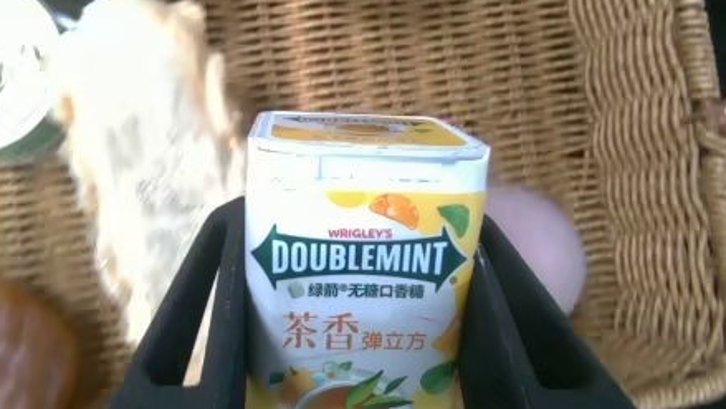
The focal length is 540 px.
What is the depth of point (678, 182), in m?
0.212
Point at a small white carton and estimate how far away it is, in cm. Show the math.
Location: (356, 285)
Edges: (252, 308), (462, 317)
Apparent size = √((462 - 252)² + (317 - 308)²) = 210 px
Actual size ≈ 4.3 cm
Distance from the camera = focal length · actual size / apparent size = 540 · 4.3 / 210 = 11.1 cm
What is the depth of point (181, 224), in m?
0.182
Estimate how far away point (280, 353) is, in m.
0.112
